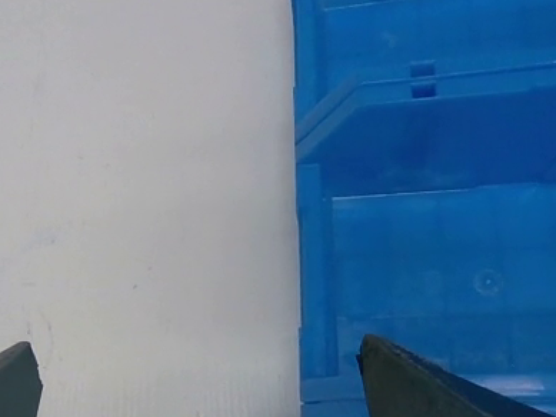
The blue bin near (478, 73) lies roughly 209mm from the fingertips.
